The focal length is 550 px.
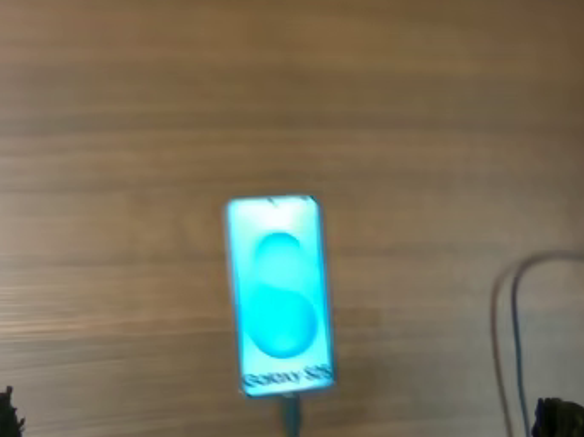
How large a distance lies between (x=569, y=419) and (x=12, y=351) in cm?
37.4

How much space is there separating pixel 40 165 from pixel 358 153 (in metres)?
0.24

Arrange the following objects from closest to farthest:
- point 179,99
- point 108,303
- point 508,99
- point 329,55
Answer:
point 108,303 < point 179,99 < point 329,55 < point 508,99

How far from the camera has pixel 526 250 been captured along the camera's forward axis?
1.558 feet

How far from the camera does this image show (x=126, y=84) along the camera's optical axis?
41.3 cm

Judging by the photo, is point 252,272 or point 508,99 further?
point 508,99

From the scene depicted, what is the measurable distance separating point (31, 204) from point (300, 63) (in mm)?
231

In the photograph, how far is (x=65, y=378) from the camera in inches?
14.88

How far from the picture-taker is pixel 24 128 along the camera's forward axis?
0.39 m

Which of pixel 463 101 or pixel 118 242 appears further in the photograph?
pixel 463 101

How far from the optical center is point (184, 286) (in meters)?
0.41

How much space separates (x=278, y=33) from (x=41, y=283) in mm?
262

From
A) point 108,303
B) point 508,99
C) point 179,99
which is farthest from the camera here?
point 508,99

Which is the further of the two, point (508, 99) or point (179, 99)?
point (508, 99)

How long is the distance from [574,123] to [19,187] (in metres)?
0.47

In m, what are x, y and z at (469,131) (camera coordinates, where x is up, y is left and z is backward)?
(0.074, -0.151, -0.476)

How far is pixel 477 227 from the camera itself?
0.47m

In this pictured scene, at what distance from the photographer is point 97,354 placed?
0.39 metres

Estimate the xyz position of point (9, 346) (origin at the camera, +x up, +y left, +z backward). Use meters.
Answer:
(-0.088, 0.194, -0.372)

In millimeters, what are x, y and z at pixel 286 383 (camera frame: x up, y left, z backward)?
(-122, 4, -405)

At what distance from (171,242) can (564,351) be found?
13.52 inches

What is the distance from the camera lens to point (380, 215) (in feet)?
1.47

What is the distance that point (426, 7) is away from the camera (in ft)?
1.58
